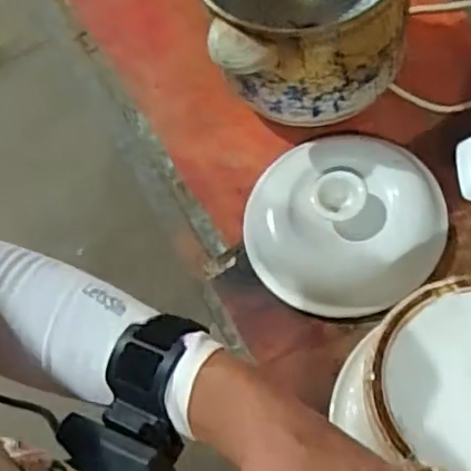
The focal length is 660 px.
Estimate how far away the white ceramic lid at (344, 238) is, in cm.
69.4
